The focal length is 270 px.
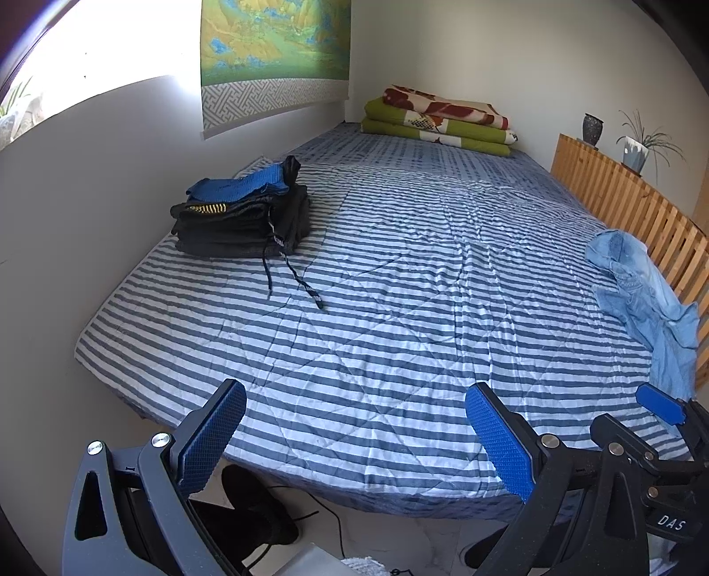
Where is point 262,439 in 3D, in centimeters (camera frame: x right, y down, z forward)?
(-11.1, 16.6, 28.3)

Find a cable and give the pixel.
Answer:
(340, 529)

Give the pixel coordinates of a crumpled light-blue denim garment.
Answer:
[643,293]

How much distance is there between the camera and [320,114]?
54.73 inches

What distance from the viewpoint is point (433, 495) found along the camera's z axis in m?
0.234

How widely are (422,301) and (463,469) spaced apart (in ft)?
0.901

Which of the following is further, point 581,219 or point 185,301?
point 581,219

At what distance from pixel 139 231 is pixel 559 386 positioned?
93.4 cm

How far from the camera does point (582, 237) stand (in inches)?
25.67

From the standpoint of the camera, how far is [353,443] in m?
0.284

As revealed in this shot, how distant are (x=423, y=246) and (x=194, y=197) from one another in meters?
0.530

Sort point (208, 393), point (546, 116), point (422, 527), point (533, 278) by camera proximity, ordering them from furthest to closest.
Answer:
point (546, 116) > point (422, 527) > point (533, 278) > point (208, 393)

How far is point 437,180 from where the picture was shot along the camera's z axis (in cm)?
85.8

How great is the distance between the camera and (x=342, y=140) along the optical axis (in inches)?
51.24

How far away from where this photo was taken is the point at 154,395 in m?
0.309

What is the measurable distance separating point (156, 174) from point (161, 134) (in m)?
0.111

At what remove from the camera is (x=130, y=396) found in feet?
1.000

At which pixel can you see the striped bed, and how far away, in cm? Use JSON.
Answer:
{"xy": [399, 288], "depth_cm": 46.7}

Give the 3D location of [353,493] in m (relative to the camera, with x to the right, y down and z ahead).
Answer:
(-0.002, 0.217, 0.252)

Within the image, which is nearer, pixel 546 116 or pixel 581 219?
pixel 581 219
